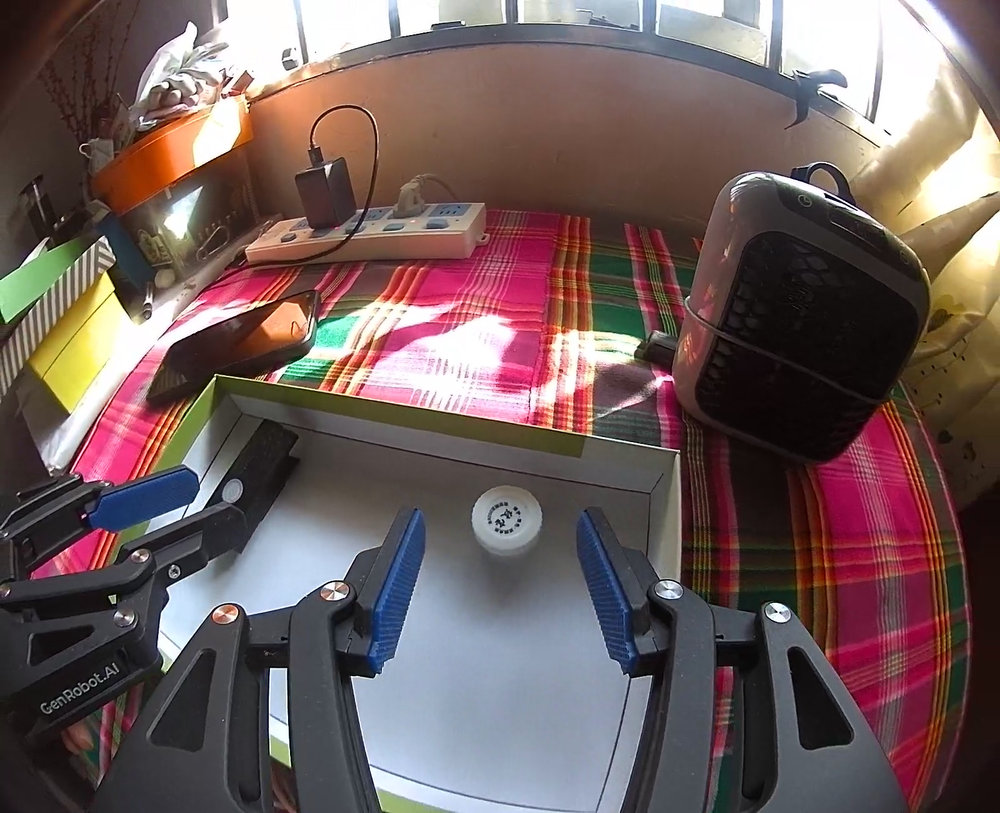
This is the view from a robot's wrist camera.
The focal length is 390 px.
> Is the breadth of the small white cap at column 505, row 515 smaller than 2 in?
Yep.
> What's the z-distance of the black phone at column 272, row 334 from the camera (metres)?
About 0.237 m.
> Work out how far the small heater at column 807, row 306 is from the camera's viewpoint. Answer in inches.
About 4.3 in.
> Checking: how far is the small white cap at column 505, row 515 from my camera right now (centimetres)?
About 14.2 cm.
